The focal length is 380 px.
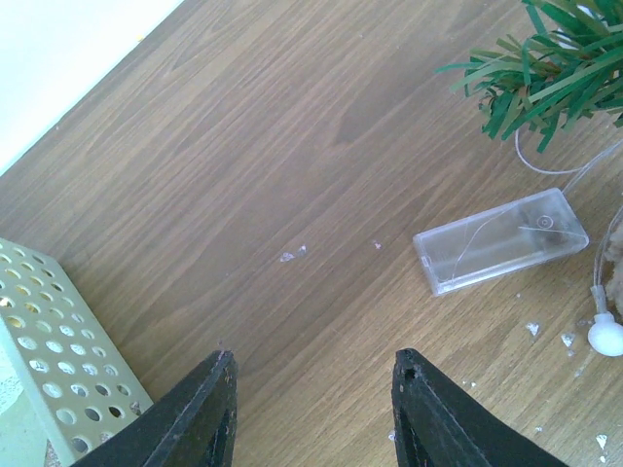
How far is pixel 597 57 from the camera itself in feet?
0.268

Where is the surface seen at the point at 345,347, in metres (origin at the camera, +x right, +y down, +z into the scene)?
(0.019, 0.060, 0.209)

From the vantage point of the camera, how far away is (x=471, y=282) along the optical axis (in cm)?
19.9

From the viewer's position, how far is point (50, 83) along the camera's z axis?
0.355 metres

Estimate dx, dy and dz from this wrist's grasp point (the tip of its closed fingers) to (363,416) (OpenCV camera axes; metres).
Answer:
(0.027, 0.058, 0.101)

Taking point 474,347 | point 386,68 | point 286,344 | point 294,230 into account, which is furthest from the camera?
point 386,68

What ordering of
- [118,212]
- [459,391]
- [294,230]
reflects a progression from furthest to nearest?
[118,212], [294,230], [459,391]

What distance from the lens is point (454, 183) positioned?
223 millimetres

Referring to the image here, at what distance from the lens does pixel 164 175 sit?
286 mm

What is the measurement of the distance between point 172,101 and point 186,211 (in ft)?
0.341

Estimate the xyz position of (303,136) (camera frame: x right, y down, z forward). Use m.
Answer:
(-0.005, -0.069, 0.263)

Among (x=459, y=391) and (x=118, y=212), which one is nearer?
(x=459, y=391)

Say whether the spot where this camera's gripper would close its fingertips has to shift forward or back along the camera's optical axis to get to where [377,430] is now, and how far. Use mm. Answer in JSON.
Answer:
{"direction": "forward", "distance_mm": 97}

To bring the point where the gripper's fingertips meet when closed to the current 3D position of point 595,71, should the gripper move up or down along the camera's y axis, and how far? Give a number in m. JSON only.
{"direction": "up", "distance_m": 0.070}

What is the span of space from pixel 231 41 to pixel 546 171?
25.6cm

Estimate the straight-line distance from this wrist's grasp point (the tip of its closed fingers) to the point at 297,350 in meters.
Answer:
0.125

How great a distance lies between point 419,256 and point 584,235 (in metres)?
0.080

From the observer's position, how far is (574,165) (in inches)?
8.15

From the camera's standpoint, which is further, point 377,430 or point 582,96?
point 377,430

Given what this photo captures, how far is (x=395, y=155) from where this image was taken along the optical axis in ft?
0.784

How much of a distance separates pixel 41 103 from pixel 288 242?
0.991 ft

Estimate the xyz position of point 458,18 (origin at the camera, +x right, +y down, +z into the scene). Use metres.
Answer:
(0.102, -0.150, 0.259)

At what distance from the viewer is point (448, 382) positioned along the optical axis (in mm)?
72

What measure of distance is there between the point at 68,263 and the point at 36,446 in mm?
121

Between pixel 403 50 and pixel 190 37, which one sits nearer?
pixel 403 50

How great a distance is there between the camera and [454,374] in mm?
191
